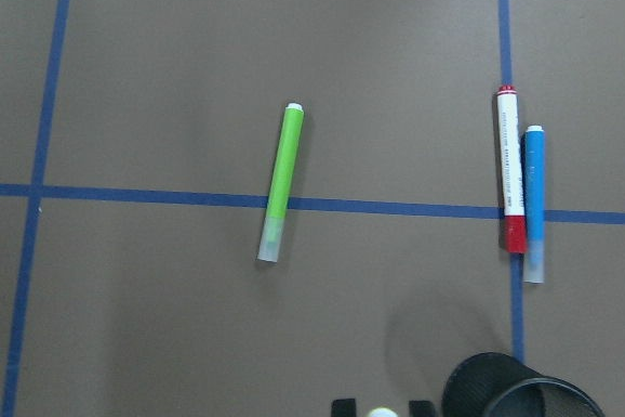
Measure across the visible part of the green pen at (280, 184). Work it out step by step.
Real size ~ 13.2 cm
Edge pixels: (267, 260), (295, 103)
Size in pixels = sqrt((295 - 267)**2 + (260 - 103)**2) = 159 px
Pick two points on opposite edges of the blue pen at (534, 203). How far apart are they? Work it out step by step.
Real size ~ 13.2 cm
Edge pixels: (533, 282), (535, 126)
Size in pixels = sqrt((535 - 533)**2 + (282 - 126)**2) = 156 px
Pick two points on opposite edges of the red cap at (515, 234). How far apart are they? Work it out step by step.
Real size ~ 3.0 cm
Edge pixels: (514, 215), (516, 252)
Size in pixels = sqrt((516 - 514)**2 + (252 - 215)**2) = 37 px
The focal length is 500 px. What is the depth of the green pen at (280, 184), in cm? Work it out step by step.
Depth = focal length * real size / size in pixels = 500 * 13.2 / 159 = 41.5 cm
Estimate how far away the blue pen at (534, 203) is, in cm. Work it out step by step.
Depth = focal length * real size / size in pixels = 500 * 13.2 / 156 = 42.3 cm
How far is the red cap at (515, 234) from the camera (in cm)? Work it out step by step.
Depth = focal length * real size / size in pixels = 500 * 3.0 / 37 = 40.5 cm
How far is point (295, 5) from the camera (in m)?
0.456
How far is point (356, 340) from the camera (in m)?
0.407
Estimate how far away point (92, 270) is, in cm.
40.6
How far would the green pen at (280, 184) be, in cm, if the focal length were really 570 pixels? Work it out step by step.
Depth = focal length * real size / size in pixels = 570 * 13.2 / 159 = 47.3 cm
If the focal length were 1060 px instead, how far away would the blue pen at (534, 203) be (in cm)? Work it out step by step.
Depth = focal length * real size / size in pixels = 1060 * 13.2 / 156 = 89.7 cm
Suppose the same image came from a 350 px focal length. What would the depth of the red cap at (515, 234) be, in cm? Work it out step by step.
Depth = focal length * real size / size in pixels = 350 * 3.0 / 37 = 28.4 cm
